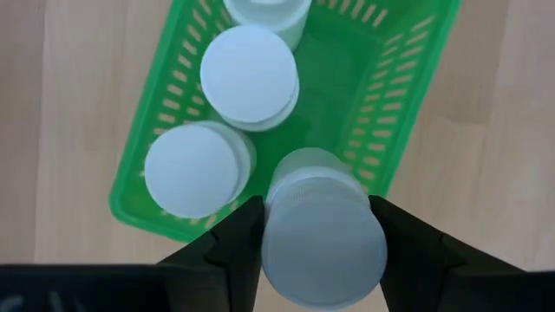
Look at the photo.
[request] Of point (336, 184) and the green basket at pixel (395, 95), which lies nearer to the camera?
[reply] point (336, 184)
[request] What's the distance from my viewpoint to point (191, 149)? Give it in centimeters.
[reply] about 9.5 centimeters
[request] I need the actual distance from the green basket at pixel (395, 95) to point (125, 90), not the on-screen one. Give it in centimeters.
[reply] about 15.3 centimeters
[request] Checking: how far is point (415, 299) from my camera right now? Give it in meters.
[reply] about 0.069 meters
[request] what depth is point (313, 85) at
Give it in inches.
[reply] about 6.8 inches
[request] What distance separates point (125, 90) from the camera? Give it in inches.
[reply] about 6.6 inches
